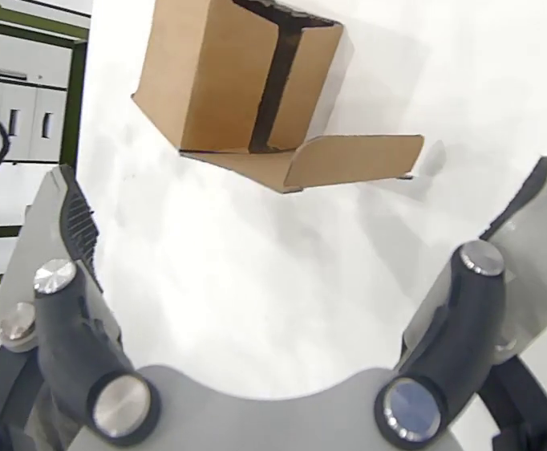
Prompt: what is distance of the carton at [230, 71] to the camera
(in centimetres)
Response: 18.3 centimetres

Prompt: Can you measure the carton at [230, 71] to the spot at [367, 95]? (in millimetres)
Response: 74 millimetres

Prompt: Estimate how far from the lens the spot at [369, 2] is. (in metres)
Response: 0.187 metres

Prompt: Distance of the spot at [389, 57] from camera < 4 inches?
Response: no

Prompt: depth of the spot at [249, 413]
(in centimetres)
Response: 6.2 centimetres

